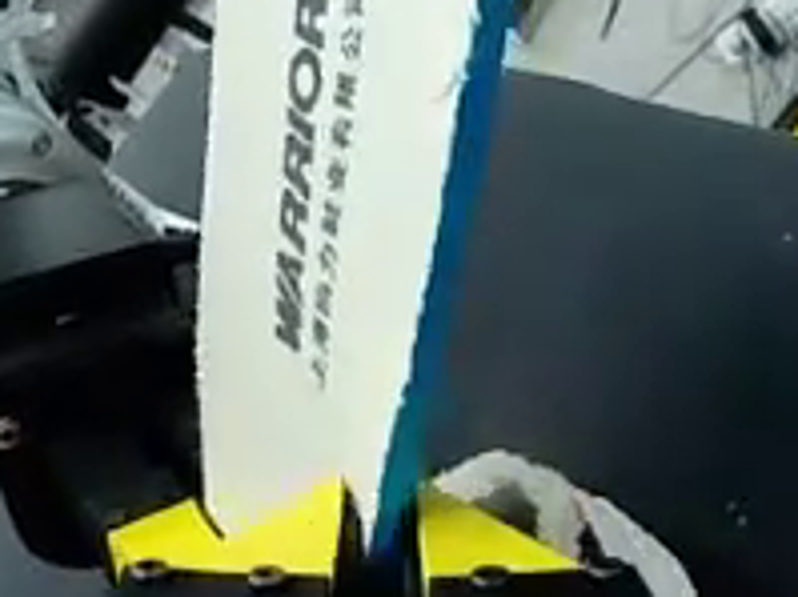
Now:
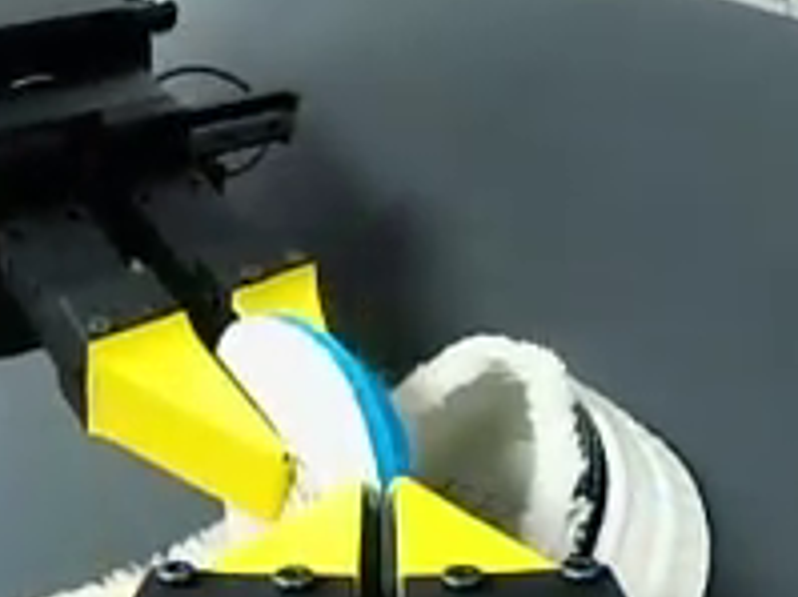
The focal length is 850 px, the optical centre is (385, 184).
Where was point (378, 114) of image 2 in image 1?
hidden
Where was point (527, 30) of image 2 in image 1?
hidden
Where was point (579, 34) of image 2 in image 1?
[513, 145]
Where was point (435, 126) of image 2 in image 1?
hidden
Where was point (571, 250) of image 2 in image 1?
[508, 345]
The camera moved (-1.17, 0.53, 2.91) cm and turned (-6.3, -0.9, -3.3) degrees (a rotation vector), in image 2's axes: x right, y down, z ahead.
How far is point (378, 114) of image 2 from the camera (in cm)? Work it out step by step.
Same point in image 1: hidden, so can't triangulate
Depth ≈ 33.3 cm
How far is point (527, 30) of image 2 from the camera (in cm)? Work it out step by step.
Same point in image 1: hidden, so can't triangulate
Depth ≈ 30.1 cm
